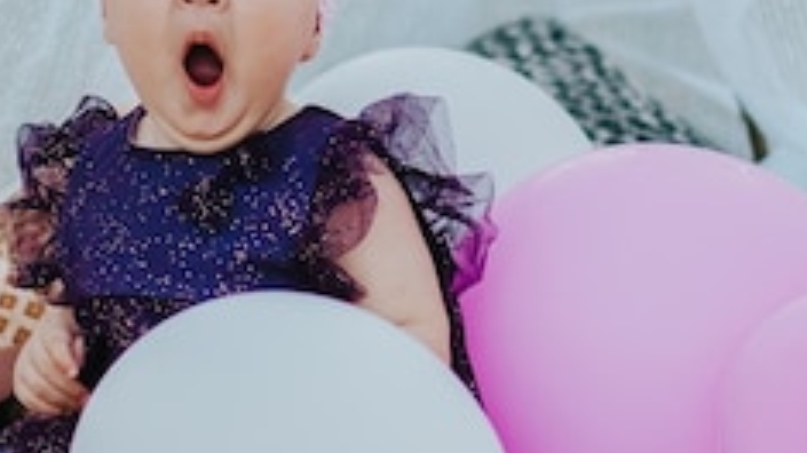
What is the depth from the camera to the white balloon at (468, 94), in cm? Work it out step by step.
Opposite edges: (302, 94), (593, 146)
True size across the view ~ 29.7 cm
Apparent size = sqrt((593 - 302)**2 + (146 - 94)**2) = 296 px
Focal length ~ 3380 px
Distance from the camera = focal length * true size / apparent size = 3380 * 29.7 / 296 = 339.1 cm
